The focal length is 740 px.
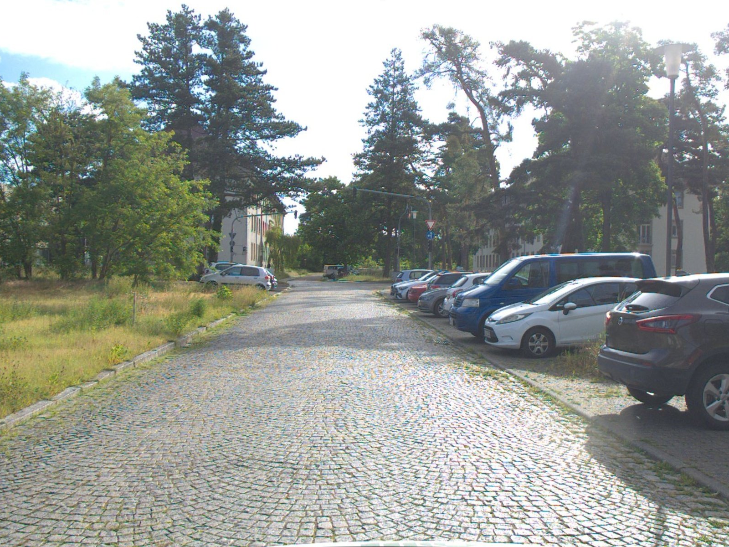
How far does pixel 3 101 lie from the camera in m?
37.9

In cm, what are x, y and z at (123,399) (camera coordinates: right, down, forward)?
(-291, 145, 895)

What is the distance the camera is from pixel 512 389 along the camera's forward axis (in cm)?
1032

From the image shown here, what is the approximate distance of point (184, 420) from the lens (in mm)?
7505

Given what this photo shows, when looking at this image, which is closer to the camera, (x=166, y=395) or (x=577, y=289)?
(x=166, y=395)

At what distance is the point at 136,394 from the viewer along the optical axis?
9.30m

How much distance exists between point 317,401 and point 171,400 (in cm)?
181

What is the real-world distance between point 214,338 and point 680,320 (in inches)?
450

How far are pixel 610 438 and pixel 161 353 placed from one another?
870 cm

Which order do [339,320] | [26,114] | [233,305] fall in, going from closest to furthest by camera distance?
[339,320] → [233,305] → [26,114]

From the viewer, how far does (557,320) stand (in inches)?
553

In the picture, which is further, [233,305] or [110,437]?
[233,305]

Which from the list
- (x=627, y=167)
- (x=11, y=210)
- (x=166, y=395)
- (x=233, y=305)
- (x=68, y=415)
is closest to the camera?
(x=68, y=415)

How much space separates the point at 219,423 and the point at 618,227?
166ft

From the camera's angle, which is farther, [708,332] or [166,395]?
[166,395]

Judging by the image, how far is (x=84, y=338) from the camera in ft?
45.5

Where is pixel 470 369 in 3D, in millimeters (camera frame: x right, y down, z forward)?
(1762, 1507, 12127)

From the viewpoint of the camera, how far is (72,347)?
13031 millimetres

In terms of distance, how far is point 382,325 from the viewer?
1988 cm

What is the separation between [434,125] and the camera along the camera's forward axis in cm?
7962

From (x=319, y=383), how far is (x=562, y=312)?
20.3 feet

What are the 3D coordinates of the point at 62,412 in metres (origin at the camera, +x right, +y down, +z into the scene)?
(-3.32, 1.46, 8.18)

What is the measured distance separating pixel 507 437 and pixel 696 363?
233 centimetres
